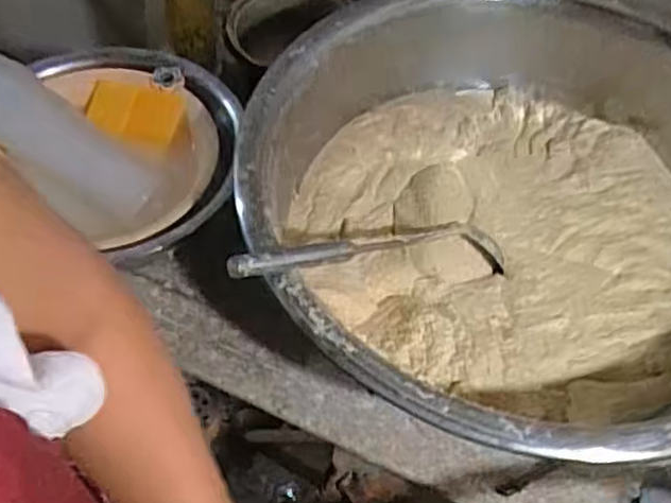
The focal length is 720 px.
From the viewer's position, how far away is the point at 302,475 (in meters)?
1.382

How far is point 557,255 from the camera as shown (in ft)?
2.674

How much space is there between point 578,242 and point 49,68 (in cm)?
67.3

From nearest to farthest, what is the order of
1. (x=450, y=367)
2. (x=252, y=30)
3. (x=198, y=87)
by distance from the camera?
(x=450, y=367) → (x=198, y=87) → (x=252, y=30)

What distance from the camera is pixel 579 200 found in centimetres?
85.2

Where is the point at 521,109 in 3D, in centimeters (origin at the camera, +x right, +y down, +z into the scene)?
(24.0, -18.2, 93.9)

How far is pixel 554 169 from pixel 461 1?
0.239 m

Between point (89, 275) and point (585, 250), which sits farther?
point (585, 250)

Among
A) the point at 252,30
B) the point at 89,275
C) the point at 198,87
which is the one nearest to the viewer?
the point at 89,275

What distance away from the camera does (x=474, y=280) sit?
0.803 meters

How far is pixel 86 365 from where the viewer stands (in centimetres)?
30.2

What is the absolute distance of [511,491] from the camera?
2.331 ft

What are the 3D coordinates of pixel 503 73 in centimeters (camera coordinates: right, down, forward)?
(22.1, -23.3, 95.9)

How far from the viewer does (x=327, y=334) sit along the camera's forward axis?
1.978 feet

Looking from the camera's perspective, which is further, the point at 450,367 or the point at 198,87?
the point at 198,87

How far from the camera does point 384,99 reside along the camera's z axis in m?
0.928

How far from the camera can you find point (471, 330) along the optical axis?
0.764 m

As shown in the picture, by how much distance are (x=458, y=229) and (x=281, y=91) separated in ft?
0.789

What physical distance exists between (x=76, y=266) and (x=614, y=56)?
787 mm

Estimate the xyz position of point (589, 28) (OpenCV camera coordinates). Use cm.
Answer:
(31.6, -27.7, 90.9)

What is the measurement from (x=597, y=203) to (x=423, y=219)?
8.31 inches

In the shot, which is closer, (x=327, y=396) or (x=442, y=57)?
(x=327, y=396)

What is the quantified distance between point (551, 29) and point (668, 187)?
9.71 inches
